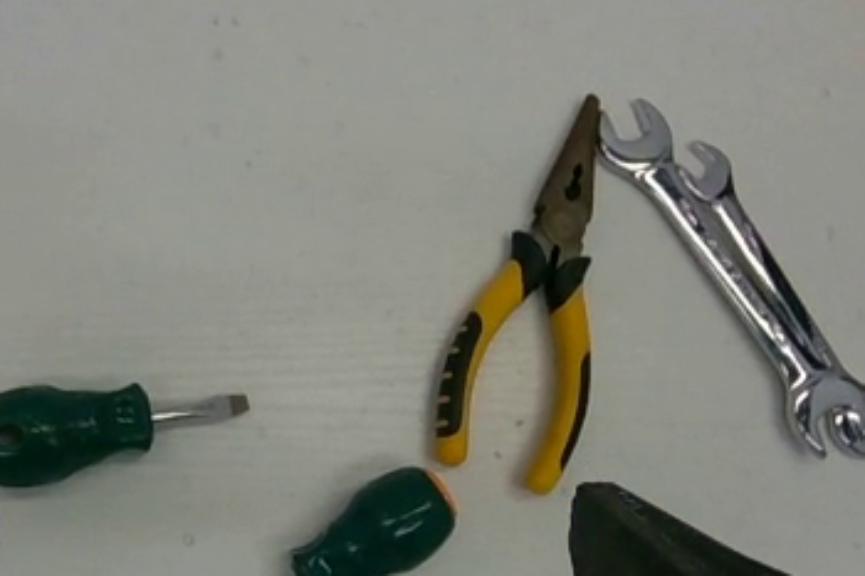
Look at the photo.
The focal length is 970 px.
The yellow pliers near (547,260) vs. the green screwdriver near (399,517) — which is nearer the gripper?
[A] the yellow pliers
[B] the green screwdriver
[B] the green screwdriver
